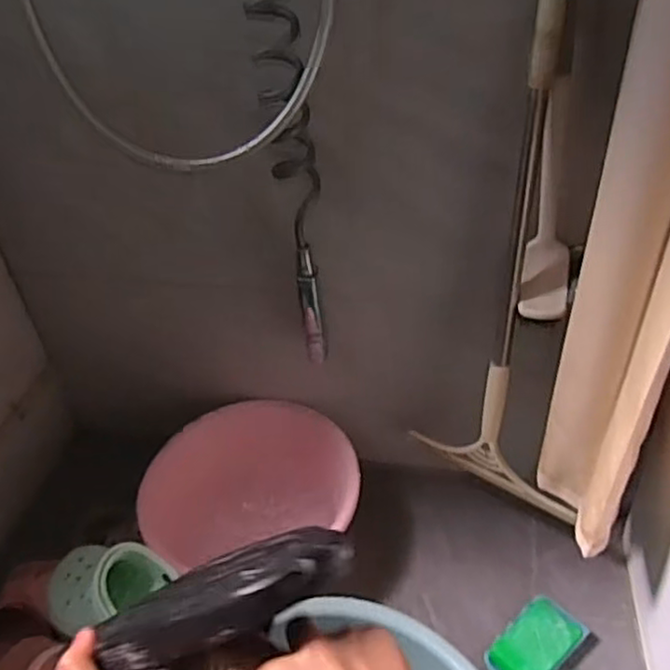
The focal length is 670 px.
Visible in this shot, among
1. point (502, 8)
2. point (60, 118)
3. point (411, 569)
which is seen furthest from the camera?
point (411, 569)

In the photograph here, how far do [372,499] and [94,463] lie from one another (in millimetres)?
473

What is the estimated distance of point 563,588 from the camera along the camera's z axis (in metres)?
0.939

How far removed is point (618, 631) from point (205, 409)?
65.9cm

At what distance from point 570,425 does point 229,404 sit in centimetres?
54.2

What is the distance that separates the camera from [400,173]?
30.98 inches

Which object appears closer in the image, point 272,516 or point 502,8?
point 502,8

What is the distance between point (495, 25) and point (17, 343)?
31.80 inches

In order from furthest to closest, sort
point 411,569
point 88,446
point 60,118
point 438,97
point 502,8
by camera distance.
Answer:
point 88,446 > point 411,569 > point 60,118 > point 438,97 > point 502,8

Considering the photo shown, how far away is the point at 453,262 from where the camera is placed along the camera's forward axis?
0.873 meters

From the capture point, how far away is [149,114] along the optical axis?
0.748 meters

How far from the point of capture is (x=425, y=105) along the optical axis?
718 millimetres

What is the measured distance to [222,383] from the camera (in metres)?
1.077

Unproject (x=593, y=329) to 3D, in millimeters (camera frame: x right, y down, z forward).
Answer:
(253, -6, 668)

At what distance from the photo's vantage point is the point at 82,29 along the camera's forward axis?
27.56 inches

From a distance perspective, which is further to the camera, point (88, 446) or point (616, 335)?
point (88, 446)

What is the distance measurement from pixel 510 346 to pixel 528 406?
0.090 metres

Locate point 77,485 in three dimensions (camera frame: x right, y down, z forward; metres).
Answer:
(-0.428, 0.250, 1.118)

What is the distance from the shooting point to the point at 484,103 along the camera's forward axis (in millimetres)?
700

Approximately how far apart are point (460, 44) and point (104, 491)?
88.2 centimetres

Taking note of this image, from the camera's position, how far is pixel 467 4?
0.643m

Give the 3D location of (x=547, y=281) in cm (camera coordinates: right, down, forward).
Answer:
(23.9, -6.1, 76.7)

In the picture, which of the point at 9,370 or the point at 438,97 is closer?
the point at 438,97
